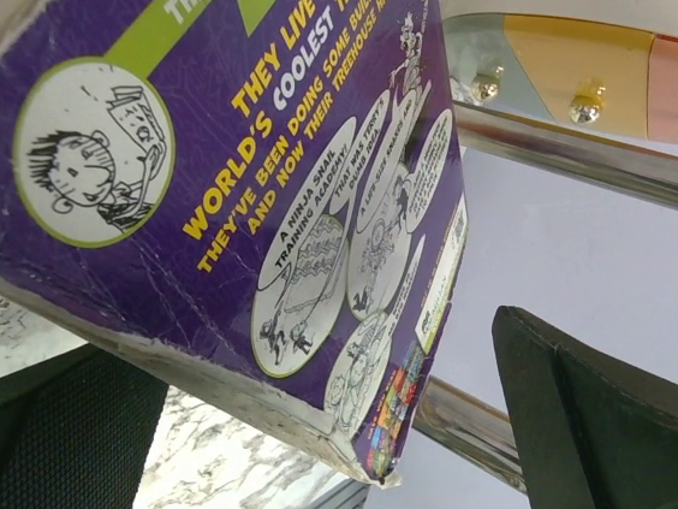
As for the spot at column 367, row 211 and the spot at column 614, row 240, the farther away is the spot at column 614, row 240.
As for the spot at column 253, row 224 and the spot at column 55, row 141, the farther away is the spot at column 253, row 224.
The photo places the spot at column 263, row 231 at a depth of 10.3 cm.
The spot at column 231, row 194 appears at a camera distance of 9.3 cm.
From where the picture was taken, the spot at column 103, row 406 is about 10.6 cm away.
